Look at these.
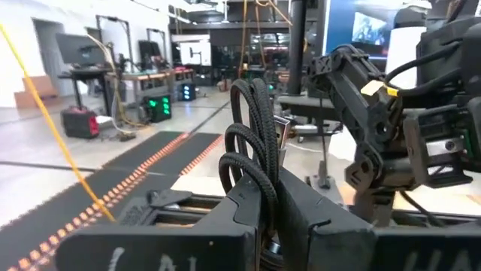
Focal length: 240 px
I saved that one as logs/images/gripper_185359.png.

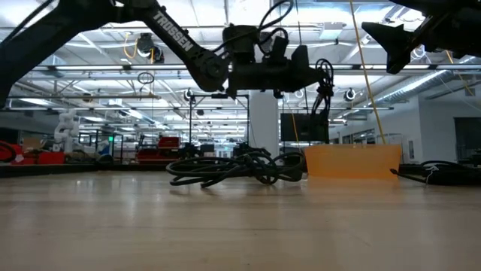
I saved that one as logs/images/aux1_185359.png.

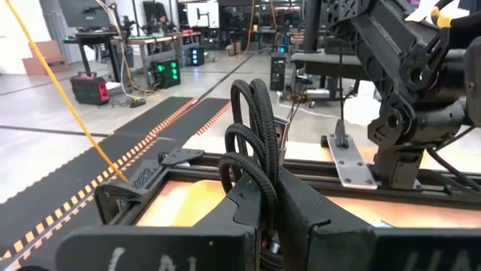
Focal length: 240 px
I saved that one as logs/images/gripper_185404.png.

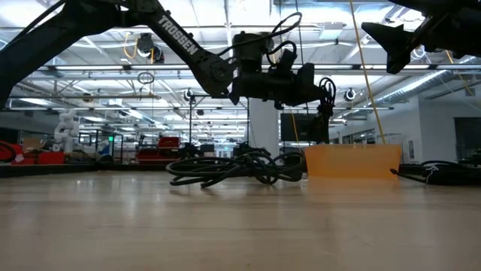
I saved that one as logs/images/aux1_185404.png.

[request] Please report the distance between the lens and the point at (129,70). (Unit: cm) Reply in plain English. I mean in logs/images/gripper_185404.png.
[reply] About 367.8 centimeters from the camera.
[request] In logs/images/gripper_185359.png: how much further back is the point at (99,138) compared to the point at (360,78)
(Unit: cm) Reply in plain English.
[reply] I'd say 300.8 centimeters.
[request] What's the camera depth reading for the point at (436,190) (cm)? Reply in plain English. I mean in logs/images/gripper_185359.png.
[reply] Maybe 50.6 centimeters.
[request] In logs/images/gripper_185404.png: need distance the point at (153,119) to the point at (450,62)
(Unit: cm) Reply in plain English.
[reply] Around 291.5 centimeters, point to point.
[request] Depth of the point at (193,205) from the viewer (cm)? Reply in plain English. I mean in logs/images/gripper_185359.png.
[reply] About 44.7 centimeters.
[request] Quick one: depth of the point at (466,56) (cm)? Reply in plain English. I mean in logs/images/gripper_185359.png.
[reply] About 20.8 centimeters from the camera.
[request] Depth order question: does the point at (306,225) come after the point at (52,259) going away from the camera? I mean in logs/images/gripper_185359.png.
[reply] No.
